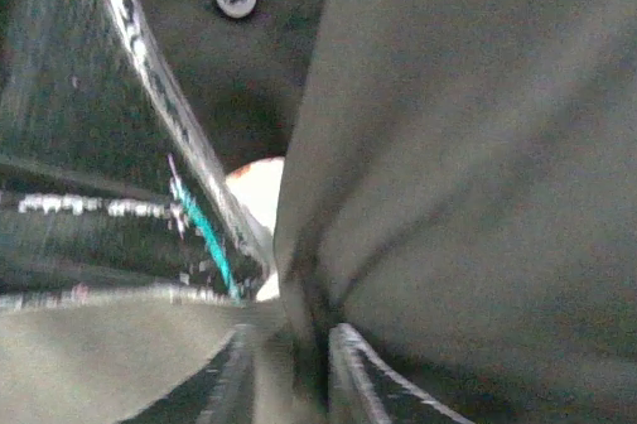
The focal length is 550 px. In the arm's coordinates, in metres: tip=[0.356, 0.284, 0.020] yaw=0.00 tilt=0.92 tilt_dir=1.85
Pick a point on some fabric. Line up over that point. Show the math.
Fabric: pixel (559, 192)
Going straight down, the gripper lands at: (300, 331)
Gap right in the image ≈ 0.066 m
Gap up in the image ≈ 0.036 m
Image right, in the arm's axes = (cos(yaw), sin(yaw)) = (cos(0.00), sin(0.00)) = (1.000, 0.000)
Image up, in the arm's axes = (-sin(yaw), cos(yaw)) = (0.000, 1.000)
Move = gap right * image right + gap up * image up = 0.066 * (1.000, 0.000) + 0.036 * (0.000, 1.000) = (0.066, 0.036) m
Goal = tip + move = (0.356, 0.284) + (0.066, 0.036) = (0.422, 0.320) m
Distance to move = sqrt(0.066^2 + 0.036^2) = 0.075 m
Already lined up (within 0.02 m)? 0.075 >= 0.02, so no
